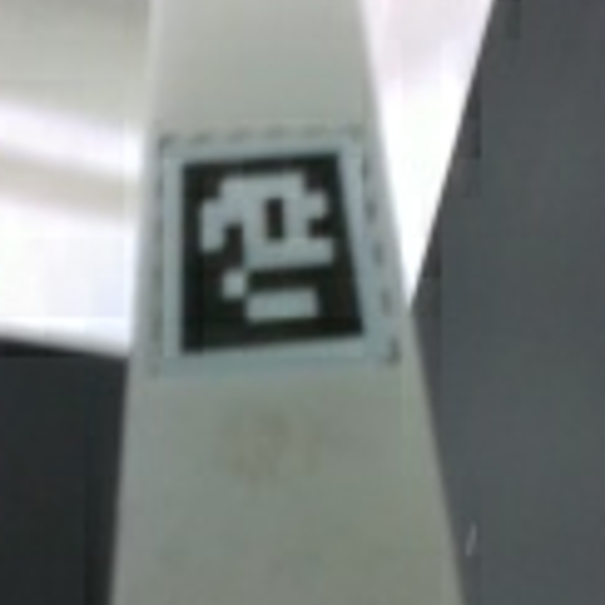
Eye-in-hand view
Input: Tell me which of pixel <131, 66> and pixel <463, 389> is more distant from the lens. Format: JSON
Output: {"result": "pixel <463, 389>"}
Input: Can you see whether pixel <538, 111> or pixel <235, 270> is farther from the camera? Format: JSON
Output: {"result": "pixel <538, 111>"}
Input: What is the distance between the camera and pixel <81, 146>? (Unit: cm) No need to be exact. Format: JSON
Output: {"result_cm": 16}
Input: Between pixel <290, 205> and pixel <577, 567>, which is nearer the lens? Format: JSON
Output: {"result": "pixel <290, 205>"}
